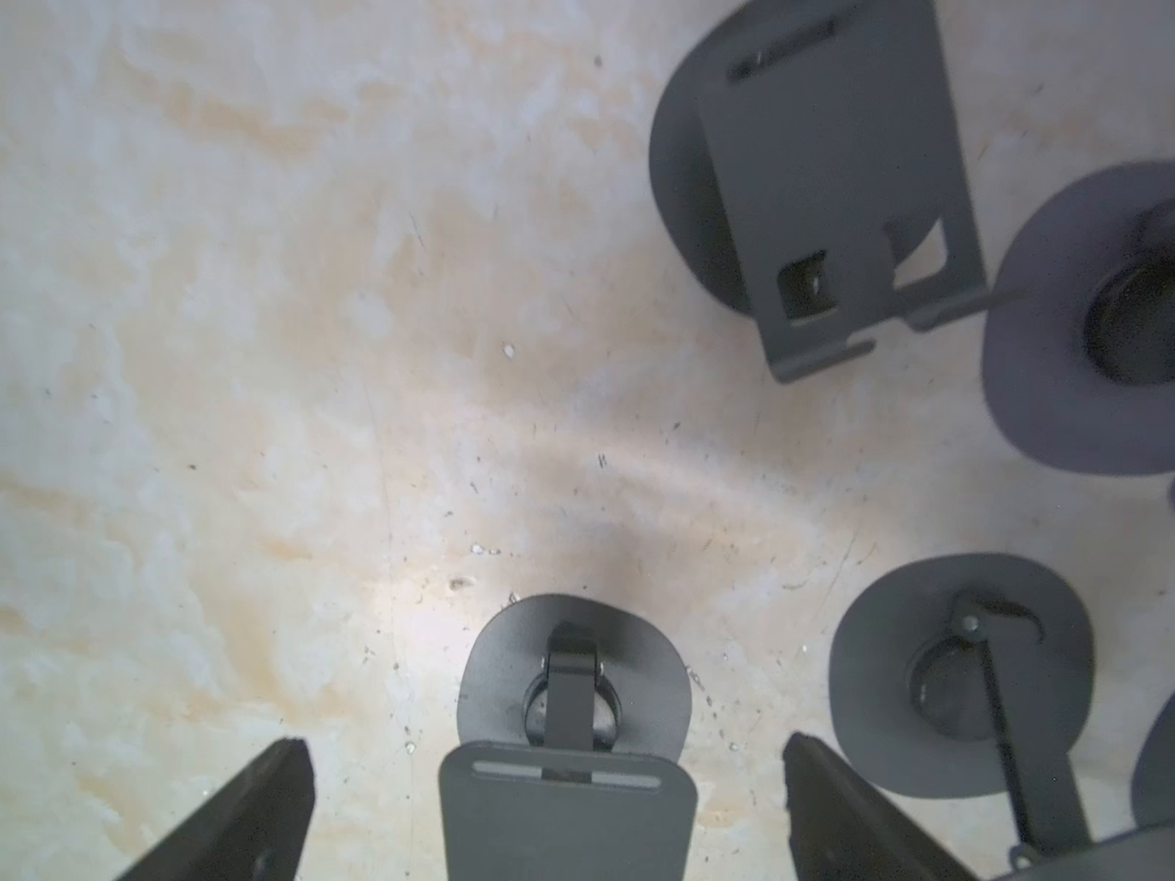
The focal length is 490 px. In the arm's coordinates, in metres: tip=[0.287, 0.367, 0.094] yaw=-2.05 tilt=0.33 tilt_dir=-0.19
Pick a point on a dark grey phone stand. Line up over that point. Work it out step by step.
Dark grey phone stand: at (566, 787)
Where the gripper would land: (574, 589)
Error right in the picture ≈ 0.003 m
Error up in the picture ≈ -0.018 m
Picture right, in the arm's axes = (cos(yaw), sin(yaw)) = (cos(-2.05), sin(-2.05)) = (-0.461, -0.887)
Picture up, in the arm's axes = (-sin(yaw), cos(yaw)) = (0.887, -0.461)
Move = error right × picture right + error up × picture up = 0.003 × (-0.461, -0.887) + (-0.018) × (0.887, -0.461) = (-0.017, 0.006) m
New position = tip + move = (0.287, 0.367) + (-0.017, 0.006) = (0.270, 0.373) m
Length of the move = √((-0.017)² + 0.006²) = 0.018 m
Lined up already (within 0.02 m)? 0.018 < 0.02, so yes
